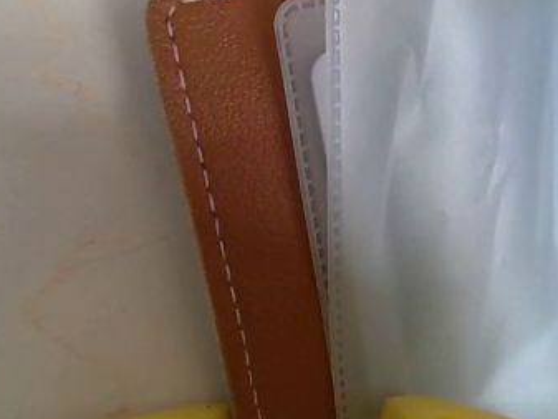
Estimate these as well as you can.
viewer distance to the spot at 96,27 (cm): 7.5
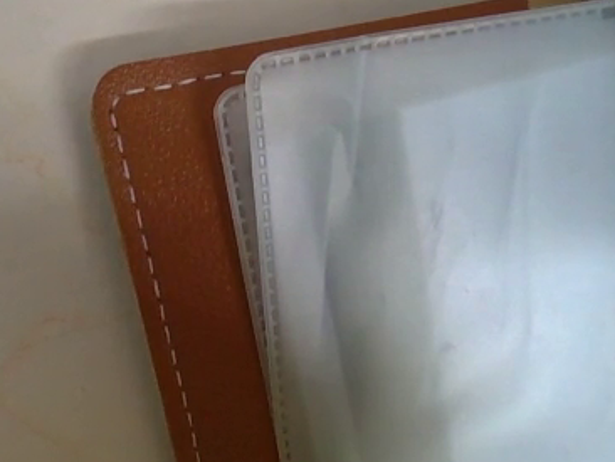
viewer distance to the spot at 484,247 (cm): 8.7
